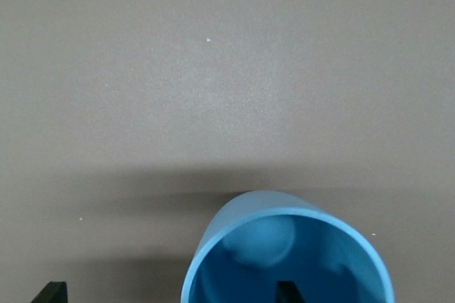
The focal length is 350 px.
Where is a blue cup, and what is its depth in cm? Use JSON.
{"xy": [267, 237], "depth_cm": 23.8}
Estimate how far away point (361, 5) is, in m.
0.217
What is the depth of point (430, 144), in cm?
22.3
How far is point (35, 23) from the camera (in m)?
0.229
